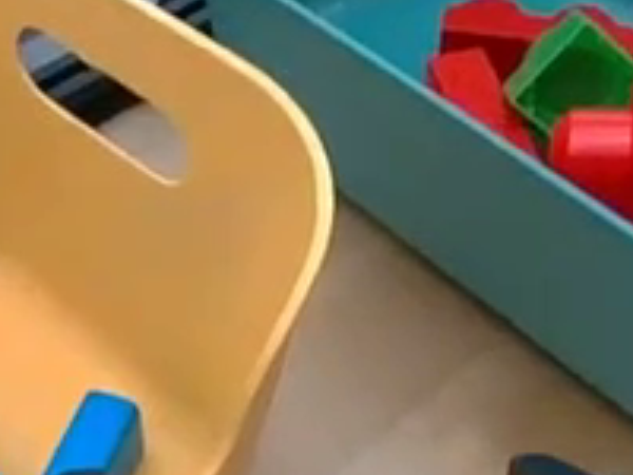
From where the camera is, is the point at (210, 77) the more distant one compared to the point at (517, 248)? No
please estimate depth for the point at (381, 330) 312 millimetres
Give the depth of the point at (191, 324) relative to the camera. 254 millimetres
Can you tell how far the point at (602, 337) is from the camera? 277 millimetres
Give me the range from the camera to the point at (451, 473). 278 millimetres
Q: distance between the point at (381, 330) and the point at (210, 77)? 126 millimetres
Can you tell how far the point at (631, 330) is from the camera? 266 millimetres
